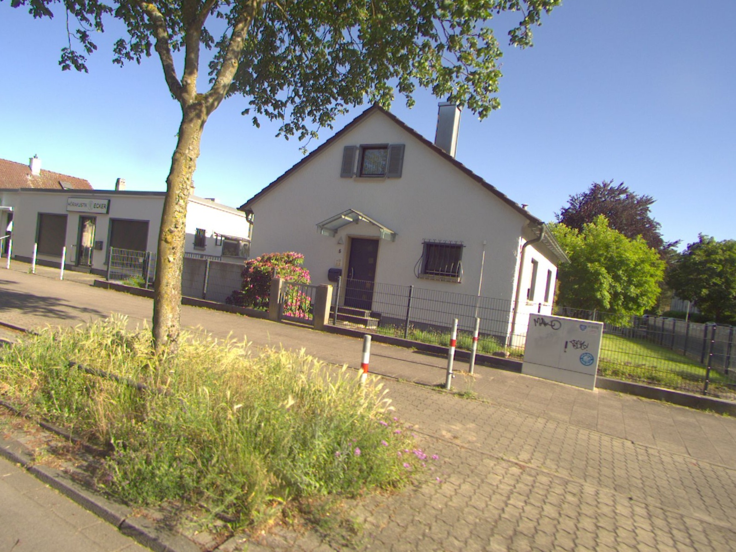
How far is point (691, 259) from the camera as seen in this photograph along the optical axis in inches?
1997

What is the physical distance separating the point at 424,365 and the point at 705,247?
57.3 meters

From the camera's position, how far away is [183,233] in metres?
4.61

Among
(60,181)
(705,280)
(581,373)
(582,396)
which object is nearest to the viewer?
(582,396)

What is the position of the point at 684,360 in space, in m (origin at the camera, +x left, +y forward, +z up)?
(-9.95, 14.87, -2.59)

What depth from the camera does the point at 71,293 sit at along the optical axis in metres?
12.5

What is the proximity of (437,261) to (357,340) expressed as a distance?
476 cm

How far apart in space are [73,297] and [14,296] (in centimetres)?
134

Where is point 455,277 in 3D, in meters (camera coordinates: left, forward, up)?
(-2.28, 12.13, -0.05)

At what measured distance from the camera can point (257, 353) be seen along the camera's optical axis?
7.34 meters

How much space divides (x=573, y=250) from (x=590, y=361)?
19919 millimetres

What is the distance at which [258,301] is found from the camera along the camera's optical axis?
11555mm

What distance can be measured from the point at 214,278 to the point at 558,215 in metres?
39.8

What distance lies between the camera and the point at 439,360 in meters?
8.42

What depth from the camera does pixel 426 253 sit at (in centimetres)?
1239

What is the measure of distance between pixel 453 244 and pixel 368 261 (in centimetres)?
265

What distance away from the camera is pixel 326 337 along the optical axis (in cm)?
962

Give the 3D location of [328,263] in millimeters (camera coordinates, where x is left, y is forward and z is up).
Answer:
(1205, 13704, 349)

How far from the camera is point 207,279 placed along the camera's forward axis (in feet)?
40.4

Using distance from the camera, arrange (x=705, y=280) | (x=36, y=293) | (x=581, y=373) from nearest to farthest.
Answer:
(x=581, y=373) → (x=36, y=293) → (x=705, y=280)

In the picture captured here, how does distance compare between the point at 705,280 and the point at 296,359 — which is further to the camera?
the point at 705,280

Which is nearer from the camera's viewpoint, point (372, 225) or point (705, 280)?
point (372, 225)

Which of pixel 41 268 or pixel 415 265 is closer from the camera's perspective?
pixel 415 265
